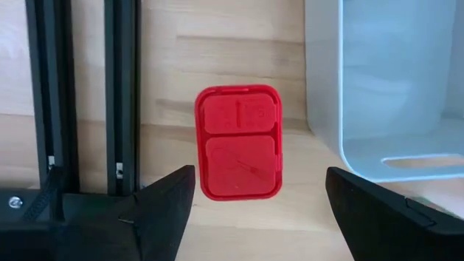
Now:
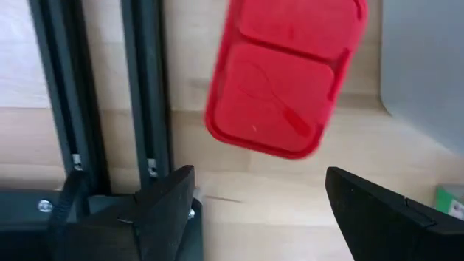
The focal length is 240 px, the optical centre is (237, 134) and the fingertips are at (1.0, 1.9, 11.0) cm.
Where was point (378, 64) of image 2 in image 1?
[304, 95]
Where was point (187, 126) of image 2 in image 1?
[153, 137]
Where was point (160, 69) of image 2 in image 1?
[133, 91]
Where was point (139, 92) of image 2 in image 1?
[113, 110]
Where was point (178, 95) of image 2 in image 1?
[147, 111]
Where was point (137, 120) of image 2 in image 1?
[110, 131]
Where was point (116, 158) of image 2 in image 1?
[86, 161]
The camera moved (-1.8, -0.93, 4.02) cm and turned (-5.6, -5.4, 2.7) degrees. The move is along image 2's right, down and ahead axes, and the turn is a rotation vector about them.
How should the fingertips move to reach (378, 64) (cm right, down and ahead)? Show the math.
Match in image 1: (304, 95)
Lens distortion: small
Without the rotation = (304, 95) rotated by (5.6, 5.4, -2.7) degrees = (328, 65)
Disparity in x = 328 - 378 = -50 px
Pixels from centre = 328 - 237 = 91 px
Depth = (focal length * move right - pixels from centre * move ahead) / disparity = (240 * (-1.8) - 91 * 4.02) / (-50) = (-432 - 365.82) / (-50) = -797.82 / (-50) = 16.0 cm
Right of the camera = (x - centre x) * depth / focal length = (378 - 237) * 16.0 / 240 = 9.4 cm
Down from the camera = (y - centre y) * depth / focal length = (64 - 134) * 16.0 / 240 = -4.7 cm
Offset = (right, down, depth) - fingertips = (9.4, -4.7, 16.0) - (1.0, 1.9, 11.0) = (8.4, -6.6, 5.0) cm
Between the fingers? no
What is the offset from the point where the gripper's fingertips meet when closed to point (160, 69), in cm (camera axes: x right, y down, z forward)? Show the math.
Match in image 1: (133, 91)
Lens distortion: small
Without the rotation = (133, 91) rotated by (5.6, 5.4, -2.7) degrees = (155, 73)
Disparity in x = 155 - 160 = -5 px, too small to triangulate
Depth: about 15.3 cm
Right of the camera = (x - centre x) * depth / focal length = (160 - 237) * 15.3 / 240 = -4.9 cm
Down from the camera = (y - centre y) * depth / focal length = (69 - 134) * 15.3 / 240 = -4.1 cm
Offset = (right, down, depth) - fingertips = (-4.9, -4.1, 15.3) - (1.0, 1.9, 11.0) = (-5.9, -6.0, 4.3) cm
Between the fingers? no
